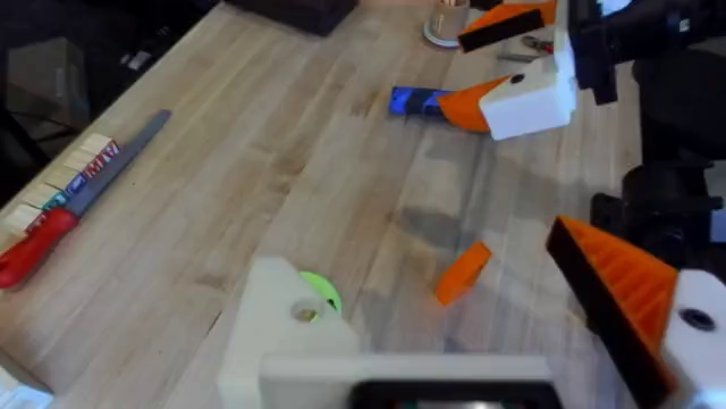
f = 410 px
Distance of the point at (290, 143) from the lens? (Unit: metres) 0.60 m
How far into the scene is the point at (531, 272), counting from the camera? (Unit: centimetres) 50 cm
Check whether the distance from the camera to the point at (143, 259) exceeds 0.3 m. yes
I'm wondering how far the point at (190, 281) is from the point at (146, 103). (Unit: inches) 13 in
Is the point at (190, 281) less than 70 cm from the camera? yes
